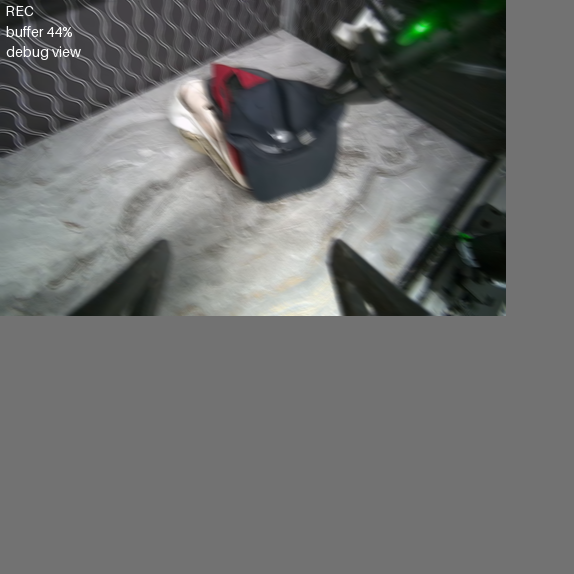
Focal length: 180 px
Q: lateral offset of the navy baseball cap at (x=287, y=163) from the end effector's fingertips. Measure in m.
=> right: 0.062 meters
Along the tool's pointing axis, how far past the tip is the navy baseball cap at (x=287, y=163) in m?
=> 0.180 meters
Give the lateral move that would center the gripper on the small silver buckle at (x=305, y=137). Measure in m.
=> right: 0.092 meters
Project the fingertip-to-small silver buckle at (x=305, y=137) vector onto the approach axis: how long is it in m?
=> 0.202 meters
